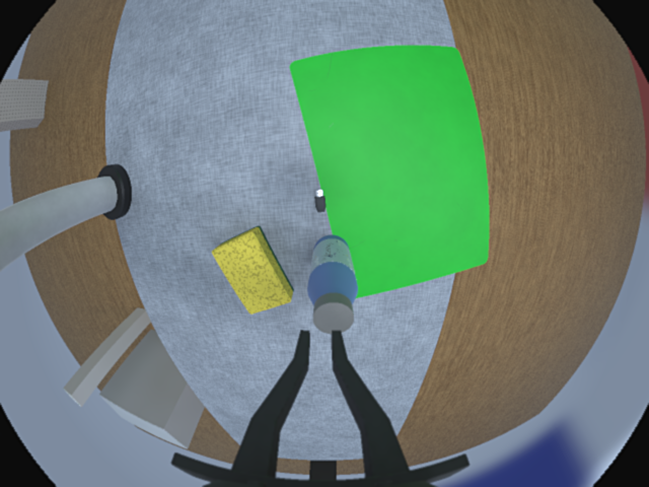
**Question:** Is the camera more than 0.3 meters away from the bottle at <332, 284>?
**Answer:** no

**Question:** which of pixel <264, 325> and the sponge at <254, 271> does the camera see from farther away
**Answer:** pixel <264, 325>

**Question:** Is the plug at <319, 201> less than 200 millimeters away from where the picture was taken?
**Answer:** no

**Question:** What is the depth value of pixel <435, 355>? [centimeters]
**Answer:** 118.6 centimeters

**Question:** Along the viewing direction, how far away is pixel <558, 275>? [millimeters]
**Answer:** 994 millimeters

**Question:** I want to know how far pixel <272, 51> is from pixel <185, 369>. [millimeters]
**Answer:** 602 millimeters

